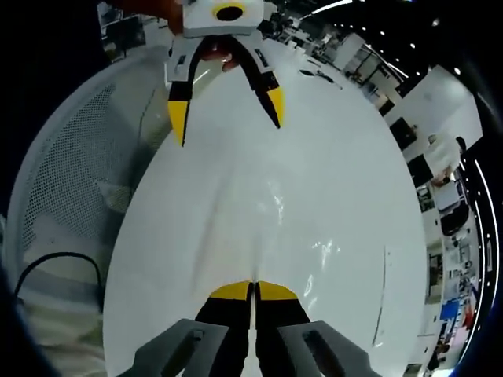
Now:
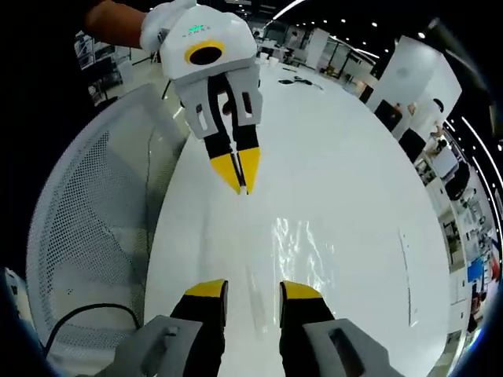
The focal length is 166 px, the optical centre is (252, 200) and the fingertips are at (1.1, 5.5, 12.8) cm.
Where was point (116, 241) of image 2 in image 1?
[97, 195]
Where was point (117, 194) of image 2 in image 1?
[107, 147]
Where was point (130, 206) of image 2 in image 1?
[118, 162]
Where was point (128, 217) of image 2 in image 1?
[113, 173]
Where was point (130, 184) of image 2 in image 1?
[121, 139]
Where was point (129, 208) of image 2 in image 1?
[117, 164]
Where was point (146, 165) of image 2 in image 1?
[142, 122]
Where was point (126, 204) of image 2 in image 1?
[114, 159]
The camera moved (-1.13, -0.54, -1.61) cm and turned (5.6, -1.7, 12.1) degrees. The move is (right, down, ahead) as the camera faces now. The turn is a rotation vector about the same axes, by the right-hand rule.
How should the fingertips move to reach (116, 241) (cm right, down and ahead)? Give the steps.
Same point in image 1: (97, 195)
Lens distortion: too large to triangulate
Estimated depth ≈ 17.0 cm
Right of the camera ≈ -19.1 cm
Down from the camera ≈ 5.8 cm
From the fingertips = (right, down, depth) - fingertips = (-19.1, 5.8, 17.0) - (1.1, 5.5, 12.8) = (-20.2, 0.3, 4.2) cm
Would closing now pinch that exact spot? no
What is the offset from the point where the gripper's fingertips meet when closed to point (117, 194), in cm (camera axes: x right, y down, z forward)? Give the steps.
Same point in image 1: (107, 147)
Lens distortion: too large to triangulate
Estimated depth ≈ 18.2 cm
Right of the camera ≈ -19.6 cm
Down from the camera ≈ -0.9 cm
From the fingertips = (right, down, depth) - fingertips = (-19.6, -0.9, 18.2) - (1.1, 5.5, 12.8) = (-20.7, -6.4, 5.4) cm
Would closing now pinch that exact spot? no
